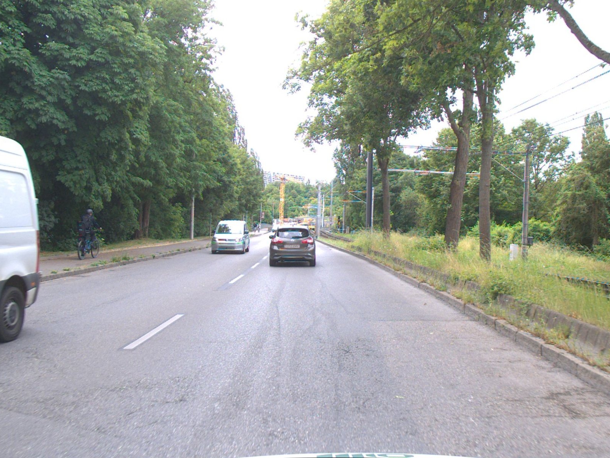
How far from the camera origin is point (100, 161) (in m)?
29.7

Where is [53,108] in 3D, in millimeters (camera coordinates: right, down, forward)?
(-8771, -4025, 21927)

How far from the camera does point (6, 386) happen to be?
5.87m

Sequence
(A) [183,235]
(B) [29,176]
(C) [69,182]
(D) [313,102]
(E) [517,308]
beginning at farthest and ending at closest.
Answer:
1. (A) [183,235]
2. (D) [313,102]
3. (C) [69,182]
4. (E) [517,308]
5. (B) [29,176]

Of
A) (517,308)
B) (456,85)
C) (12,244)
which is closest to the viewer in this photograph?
(12,244)

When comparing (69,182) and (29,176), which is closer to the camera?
(29,176)

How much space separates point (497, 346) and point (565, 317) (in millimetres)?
1029

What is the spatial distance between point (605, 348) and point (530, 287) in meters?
3.23

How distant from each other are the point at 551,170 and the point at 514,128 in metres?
6.08

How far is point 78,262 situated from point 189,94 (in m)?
17.5

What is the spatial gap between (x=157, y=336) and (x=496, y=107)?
1212 centimetres

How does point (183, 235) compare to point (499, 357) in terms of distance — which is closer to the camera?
point (499, 357)

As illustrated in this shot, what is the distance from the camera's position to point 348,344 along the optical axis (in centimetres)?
819

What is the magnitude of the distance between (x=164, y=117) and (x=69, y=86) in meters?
11.1

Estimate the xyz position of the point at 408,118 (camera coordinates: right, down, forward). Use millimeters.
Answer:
(4240, -4284, 24929)

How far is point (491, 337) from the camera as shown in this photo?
339 inches

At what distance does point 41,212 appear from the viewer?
912cm

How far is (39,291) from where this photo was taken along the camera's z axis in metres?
9.04

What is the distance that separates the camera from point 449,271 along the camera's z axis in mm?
15110

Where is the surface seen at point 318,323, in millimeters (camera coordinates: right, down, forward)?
(220, 1433, 9760)

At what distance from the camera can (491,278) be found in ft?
37.2

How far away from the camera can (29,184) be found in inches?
346

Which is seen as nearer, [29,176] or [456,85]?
[29,176]
